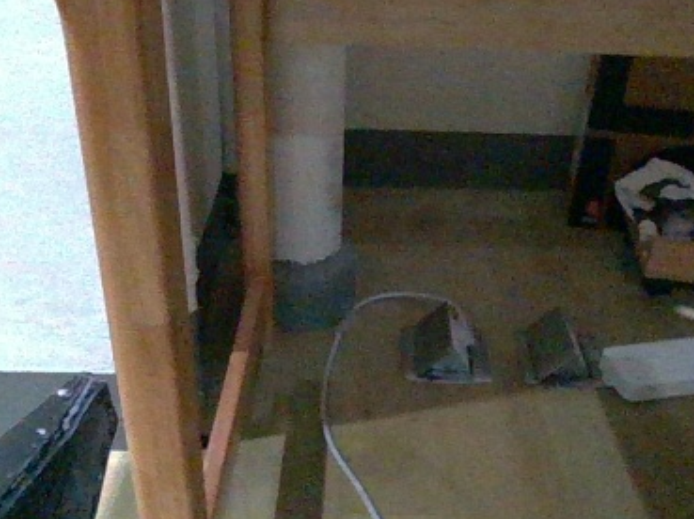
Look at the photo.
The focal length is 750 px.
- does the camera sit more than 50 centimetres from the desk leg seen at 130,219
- no
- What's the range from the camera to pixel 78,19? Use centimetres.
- around 30.0 centimetres
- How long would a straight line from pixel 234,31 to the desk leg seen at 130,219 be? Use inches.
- around 16.6 inches
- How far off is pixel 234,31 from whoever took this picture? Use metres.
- around 0.720 metres
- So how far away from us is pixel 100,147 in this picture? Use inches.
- around 13.0 inches
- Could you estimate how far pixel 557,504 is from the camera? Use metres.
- around 0.782 metres
